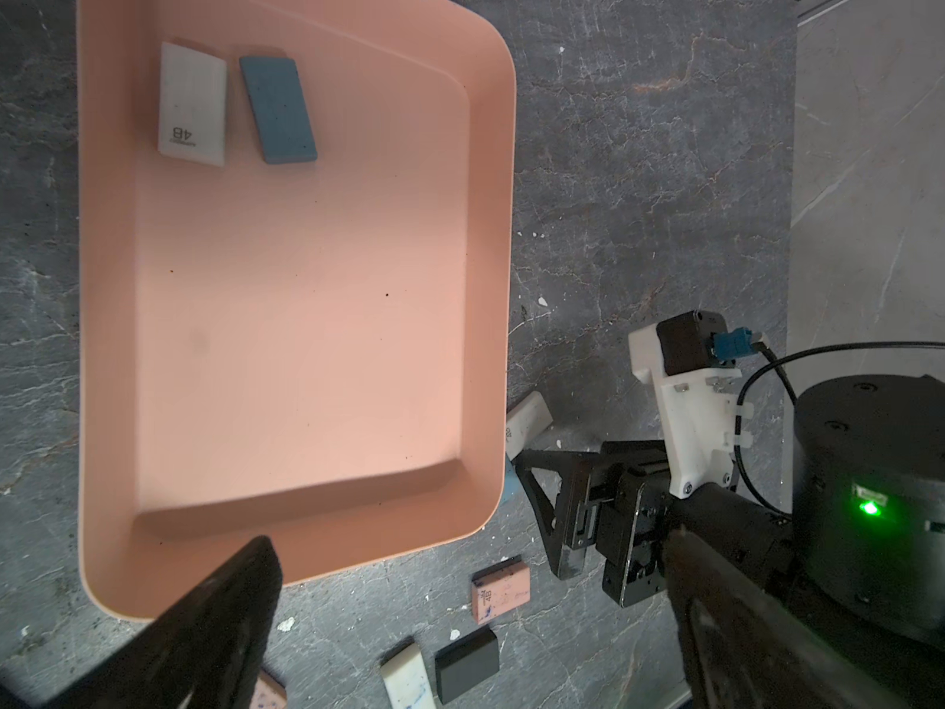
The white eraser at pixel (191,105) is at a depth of 0.18 m.
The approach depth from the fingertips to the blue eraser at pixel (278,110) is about 0.16 m.
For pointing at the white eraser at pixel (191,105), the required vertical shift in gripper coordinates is up.
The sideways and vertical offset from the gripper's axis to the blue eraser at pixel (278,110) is 0.09 m to the left and 0.09 m up.
